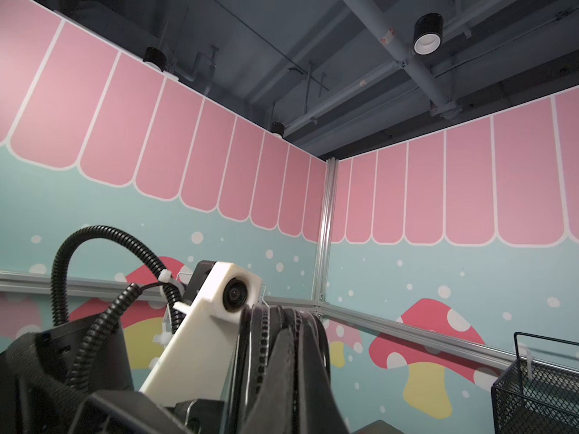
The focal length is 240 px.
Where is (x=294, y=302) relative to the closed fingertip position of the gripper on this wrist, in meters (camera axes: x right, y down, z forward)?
(0.016, 0.213, 0.706)

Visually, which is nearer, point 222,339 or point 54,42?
point 222,339

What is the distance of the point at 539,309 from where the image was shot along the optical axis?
45.3cm

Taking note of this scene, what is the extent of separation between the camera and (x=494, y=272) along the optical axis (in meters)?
0.518

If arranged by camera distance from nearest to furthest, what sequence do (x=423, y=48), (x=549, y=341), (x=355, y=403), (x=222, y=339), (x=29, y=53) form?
(x=222, y=339) < (x=549, y=341) < (x=29, y=53) < (x=355, y=403) < (x=423, y=48)

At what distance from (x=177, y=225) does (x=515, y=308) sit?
0.765 metres

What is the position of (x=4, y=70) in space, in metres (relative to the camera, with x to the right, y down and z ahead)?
(-0.544, -0.261, 0.459)

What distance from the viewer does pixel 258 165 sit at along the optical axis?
2.596 feet

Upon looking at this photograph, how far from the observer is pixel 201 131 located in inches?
26.84

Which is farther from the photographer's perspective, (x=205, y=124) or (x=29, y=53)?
(x=205, y=124)

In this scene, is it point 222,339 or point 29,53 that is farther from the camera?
point 29,53

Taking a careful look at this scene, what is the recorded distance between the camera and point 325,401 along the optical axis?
6.3cm

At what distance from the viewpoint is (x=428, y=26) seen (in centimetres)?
148.5

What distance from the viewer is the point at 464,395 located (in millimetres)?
510

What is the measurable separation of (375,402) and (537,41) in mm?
2751

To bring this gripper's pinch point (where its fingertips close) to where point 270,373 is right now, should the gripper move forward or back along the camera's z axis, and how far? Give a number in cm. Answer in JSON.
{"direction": "back", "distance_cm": 2.5}

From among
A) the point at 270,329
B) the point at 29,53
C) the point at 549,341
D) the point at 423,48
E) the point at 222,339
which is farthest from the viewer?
the point at 423,48

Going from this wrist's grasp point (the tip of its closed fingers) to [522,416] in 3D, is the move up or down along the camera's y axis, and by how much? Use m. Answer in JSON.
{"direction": "down", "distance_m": 0.198}

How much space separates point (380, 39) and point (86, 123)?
1906 millimetres

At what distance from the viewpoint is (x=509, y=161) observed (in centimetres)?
53.8

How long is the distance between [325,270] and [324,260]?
3.2 centimetres

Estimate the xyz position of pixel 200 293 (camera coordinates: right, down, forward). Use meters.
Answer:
(-0.057, 0.045, 0.157)

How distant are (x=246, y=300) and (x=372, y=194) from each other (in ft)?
2.401

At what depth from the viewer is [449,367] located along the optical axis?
0.540 m

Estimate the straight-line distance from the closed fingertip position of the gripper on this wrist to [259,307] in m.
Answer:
0.020

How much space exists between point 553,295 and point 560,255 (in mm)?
69

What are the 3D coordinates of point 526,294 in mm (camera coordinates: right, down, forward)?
(462, 141, 471)
